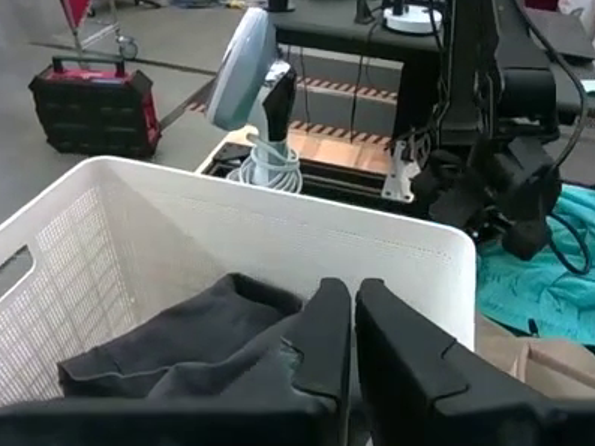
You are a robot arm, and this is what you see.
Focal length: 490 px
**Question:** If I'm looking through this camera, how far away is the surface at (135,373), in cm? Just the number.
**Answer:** 38.5

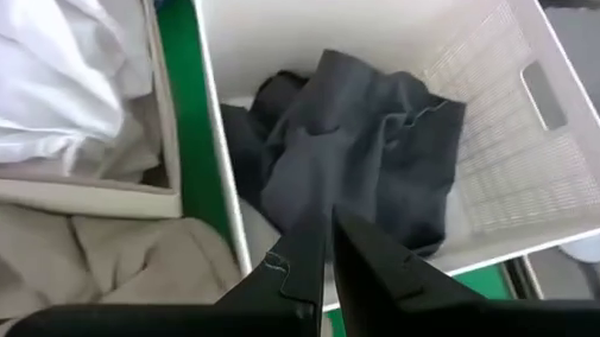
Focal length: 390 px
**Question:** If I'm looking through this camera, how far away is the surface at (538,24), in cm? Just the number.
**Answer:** 41.4

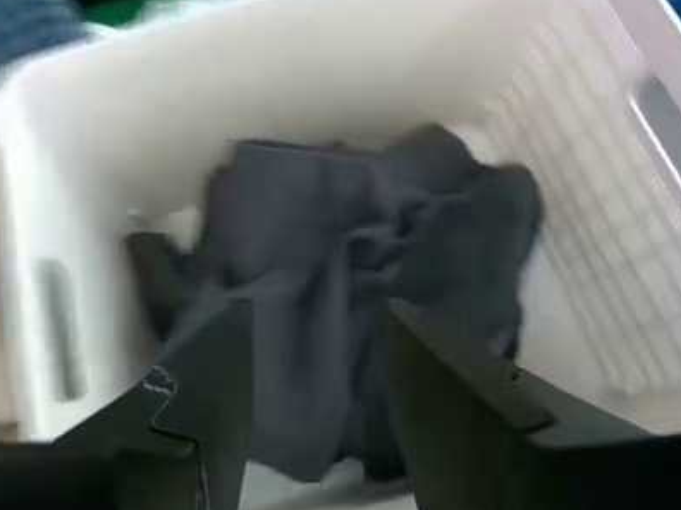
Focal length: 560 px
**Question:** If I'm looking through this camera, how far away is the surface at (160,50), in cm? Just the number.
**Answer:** 31.6

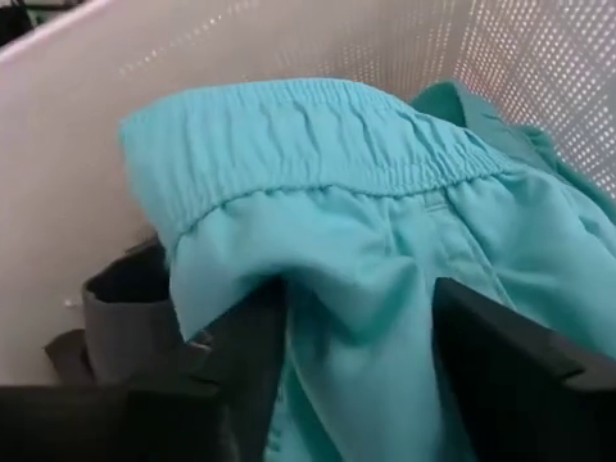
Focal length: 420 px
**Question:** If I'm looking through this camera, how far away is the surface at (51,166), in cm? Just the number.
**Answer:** 19.8

